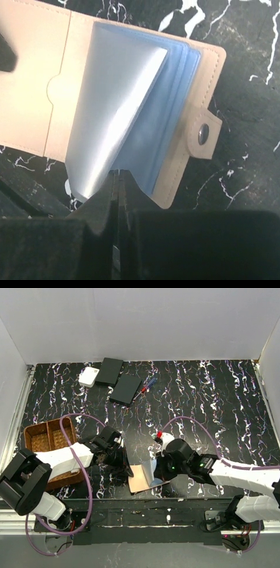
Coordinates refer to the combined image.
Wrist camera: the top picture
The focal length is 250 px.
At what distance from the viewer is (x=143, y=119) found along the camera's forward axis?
13.3 cm

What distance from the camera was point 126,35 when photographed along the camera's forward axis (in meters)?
0.130

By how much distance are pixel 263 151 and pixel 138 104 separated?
83 millimetres

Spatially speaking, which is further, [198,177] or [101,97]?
[198,177]

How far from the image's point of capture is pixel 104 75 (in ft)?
0.443

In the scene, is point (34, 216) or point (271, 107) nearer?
point (271, 107)

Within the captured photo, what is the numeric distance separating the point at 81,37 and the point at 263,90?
11.5 cm

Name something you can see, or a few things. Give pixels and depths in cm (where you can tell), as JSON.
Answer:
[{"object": "bluish leaves", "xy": [167, 122], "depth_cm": 13.1}, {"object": "lifted clear leaf", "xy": [114, 111]}]

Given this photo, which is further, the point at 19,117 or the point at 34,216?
the point at 34,216

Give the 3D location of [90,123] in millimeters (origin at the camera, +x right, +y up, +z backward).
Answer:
(-28, 9, -143)

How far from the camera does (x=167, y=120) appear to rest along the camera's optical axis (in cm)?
13.1

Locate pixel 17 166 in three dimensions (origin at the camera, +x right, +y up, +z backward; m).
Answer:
(-0.104, -0.022, -0.207)

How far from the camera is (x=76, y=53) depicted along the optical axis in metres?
0.164

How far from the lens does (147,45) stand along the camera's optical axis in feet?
0.399

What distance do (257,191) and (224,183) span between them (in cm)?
1.9

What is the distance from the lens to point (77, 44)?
163mm

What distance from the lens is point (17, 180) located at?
21.2 cm

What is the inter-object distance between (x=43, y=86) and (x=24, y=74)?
0.60 inches
